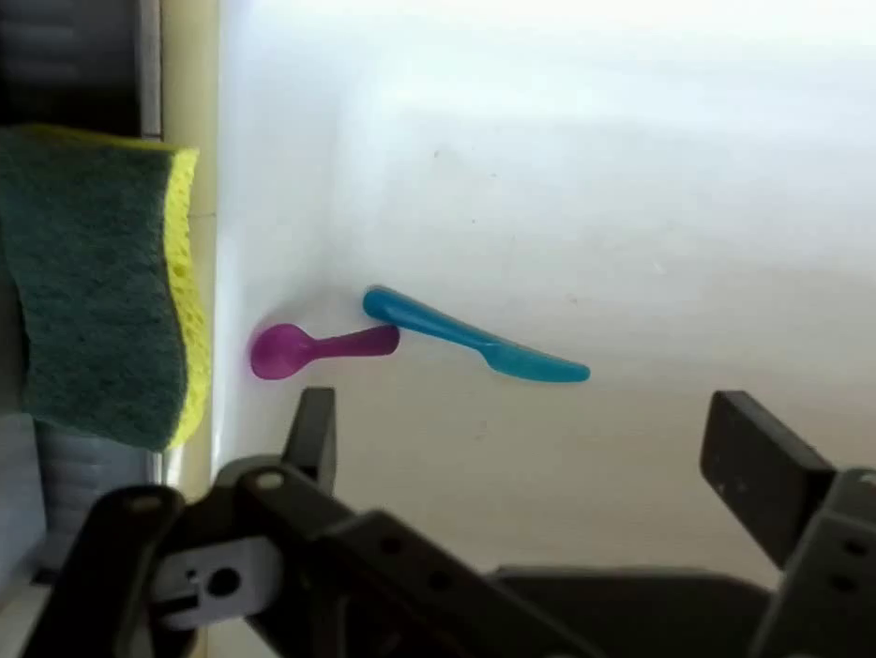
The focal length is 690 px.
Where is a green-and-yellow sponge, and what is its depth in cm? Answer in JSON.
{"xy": [92, 290], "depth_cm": 25.3}
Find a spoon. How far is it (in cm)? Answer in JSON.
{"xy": [334, 347], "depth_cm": 44.4}
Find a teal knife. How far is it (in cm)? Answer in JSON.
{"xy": [475, 338], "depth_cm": 49.9}
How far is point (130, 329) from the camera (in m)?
0.25
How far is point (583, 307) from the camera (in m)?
0.49
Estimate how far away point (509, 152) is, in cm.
46.0
